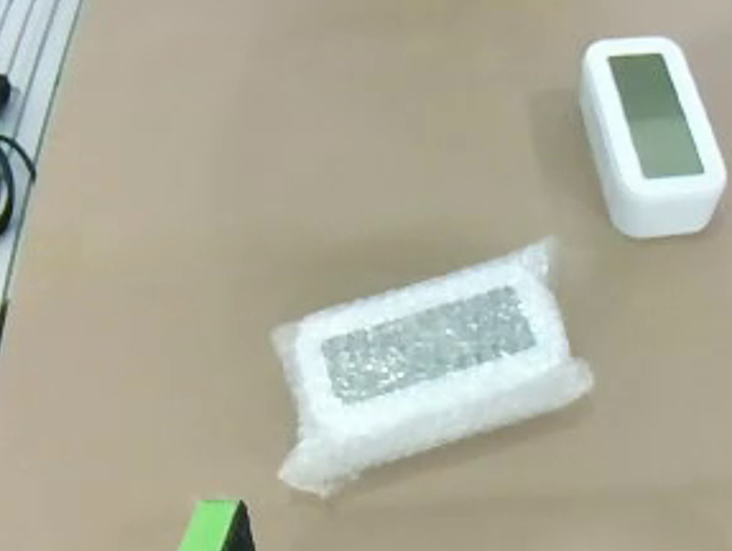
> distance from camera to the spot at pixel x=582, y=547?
The spot at pixel x=582, y=547 appears at a camera distance of 47.2 centimeters.
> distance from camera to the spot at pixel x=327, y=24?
The spot at pixel x=327, y=24 appears at a camera distance of 70.1 centimeters.
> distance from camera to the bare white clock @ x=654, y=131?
The bare white clock @ x=654, y=131 appears at a camera distance of 56.2 centimeters.
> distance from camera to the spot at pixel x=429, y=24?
The spot at pixel x=429, y=24 appears at a camera distance of 69.2 centimeters.
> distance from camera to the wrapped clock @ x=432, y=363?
The wrapped clock @ x=432, y=363 appears at a camera distance of 47.7 centimeters.
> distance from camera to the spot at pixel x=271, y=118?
The spot at pixel x=271, y=118 appears at a camera distance of 65.1 centimeters.
